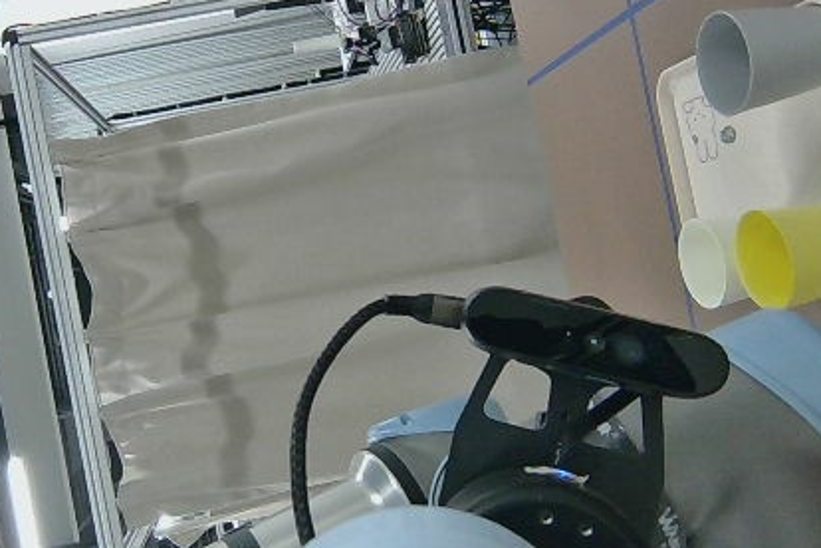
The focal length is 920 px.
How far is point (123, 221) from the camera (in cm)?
194.7
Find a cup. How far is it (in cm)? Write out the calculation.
Position in the image: (770, 54)
Edges: (754, 8), (782, 97)
Size in pixels = √((782 - 754)² + (97 - 8)²) = 93 px
Actual size ≈ 6.6 cm
Distance from the camera = focal length · actual size / size in pixels = 920 · 6.6 / 93 = 65.3 cm
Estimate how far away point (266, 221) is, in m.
1.953
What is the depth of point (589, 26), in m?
1.117
